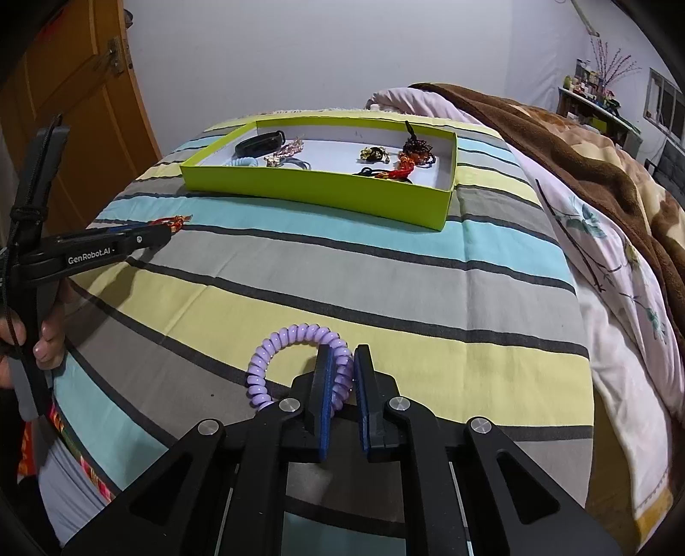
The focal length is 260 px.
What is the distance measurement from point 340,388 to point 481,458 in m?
0.07

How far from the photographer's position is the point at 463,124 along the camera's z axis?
0.35 m

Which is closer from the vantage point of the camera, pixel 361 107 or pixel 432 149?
pixel 432 149

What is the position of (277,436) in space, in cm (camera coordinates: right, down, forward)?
(-1.8, 4.2, 6.3)

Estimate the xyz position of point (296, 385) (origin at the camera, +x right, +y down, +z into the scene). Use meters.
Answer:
(-0.016, 0.037, 0.092)

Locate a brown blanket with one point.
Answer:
(600, 141)

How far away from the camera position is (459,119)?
43.8cm

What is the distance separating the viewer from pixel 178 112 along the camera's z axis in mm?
928

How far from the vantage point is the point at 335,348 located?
0.420 ft

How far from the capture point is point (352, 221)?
0.641ft

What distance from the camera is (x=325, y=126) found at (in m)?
0.29

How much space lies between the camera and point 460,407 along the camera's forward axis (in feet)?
0.35

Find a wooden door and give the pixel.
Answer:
(73, 107)

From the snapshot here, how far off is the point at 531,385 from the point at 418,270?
9.9cm

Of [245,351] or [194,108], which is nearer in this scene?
[245,351]

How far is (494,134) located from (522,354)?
0.39m

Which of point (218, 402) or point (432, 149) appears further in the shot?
point (432, 149)

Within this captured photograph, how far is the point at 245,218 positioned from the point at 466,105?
0.60 meters

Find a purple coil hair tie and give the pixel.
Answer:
[296, 351]

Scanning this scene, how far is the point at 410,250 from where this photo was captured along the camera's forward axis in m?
0.17
